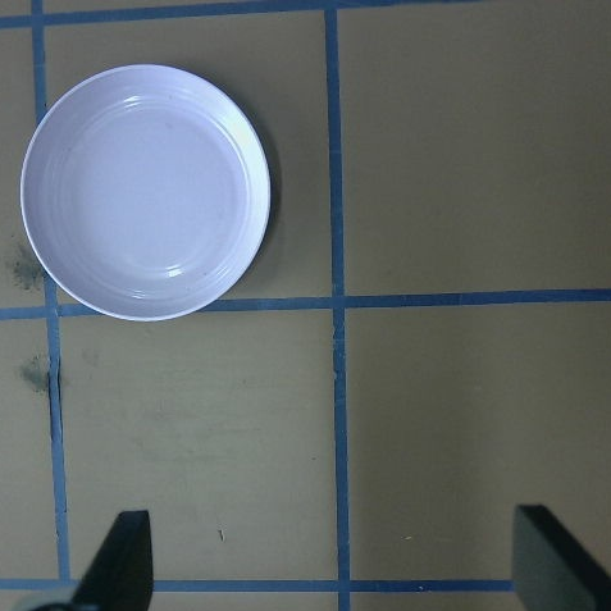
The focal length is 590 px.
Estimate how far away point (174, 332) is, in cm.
49.3
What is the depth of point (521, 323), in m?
0.476
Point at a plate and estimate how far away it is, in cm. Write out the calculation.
Position in the image: (145, 173)
Endpoints: (145, 64), (145, 319)
Apparent span = 319 − 64 = 255 px
Real span ≈ 19.9 cm
Distance = focal length × real span ÷ apparent span = 590 × 19.9 ÷ 255 = 46.0 cm
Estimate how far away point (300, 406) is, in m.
0.491
